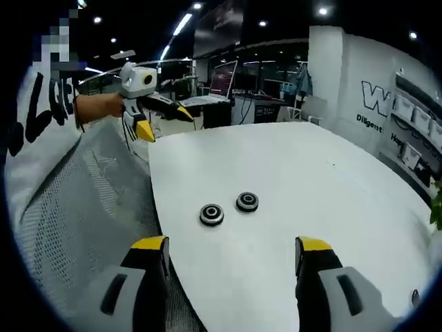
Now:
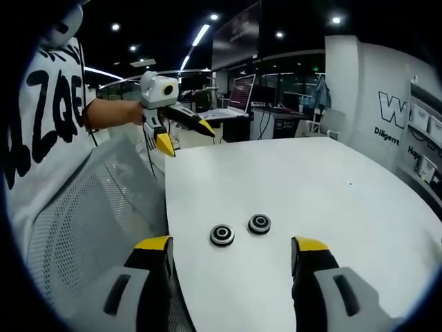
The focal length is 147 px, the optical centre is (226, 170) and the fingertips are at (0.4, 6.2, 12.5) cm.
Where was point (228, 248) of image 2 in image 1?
[219, 226]
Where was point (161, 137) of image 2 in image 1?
[142, 125]
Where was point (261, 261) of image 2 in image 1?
[253, 239]
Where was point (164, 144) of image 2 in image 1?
[144, 131]
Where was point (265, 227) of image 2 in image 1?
[253, 204]
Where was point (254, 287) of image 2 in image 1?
[250, 267]
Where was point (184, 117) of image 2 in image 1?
[163, 106]
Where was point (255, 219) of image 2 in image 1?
[243, 197]
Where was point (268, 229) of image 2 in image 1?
[257, 206]
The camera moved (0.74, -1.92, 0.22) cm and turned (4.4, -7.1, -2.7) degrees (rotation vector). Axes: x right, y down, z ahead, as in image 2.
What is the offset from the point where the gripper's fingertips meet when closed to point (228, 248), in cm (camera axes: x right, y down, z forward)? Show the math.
Same point in image 1: (219, 226)
Lens distortion: small
Without the rotation = (219, 226) rotated by (-4.4, 7.1, 2.7) degrees = (234, 239)
Disparity in y = 239 − 248 = -9 px, too small to triangulate
Depth ≈ 23.1 cm
Right of the camera ≈ 0.4 cm
Down from the camera ≈ 13.6 cm
From the fingertips = (right, down, depth) − fingertips = (0.4, 13.6, 23.1) − (0.4, 6.2, 12.5) = (0.0, 7.4, 10.6) cm
Between the fingers? no
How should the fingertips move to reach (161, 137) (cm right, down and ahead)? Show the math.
Same point in image 1: (142, 125)
Lens distortion: too large to triangulate
Depth ≈ 24.3 cm
Right of the camera ≈ -11.7 cm
Down from the camera ≈ -5.8 cm
From the fingertips = (right, down, depth) − fingertips = (-11.7, -5.8, 24.3) − (0.4, 6.2, 12.5) = (-12.1, -12.0, 11.8) cm
Between the fingers? no
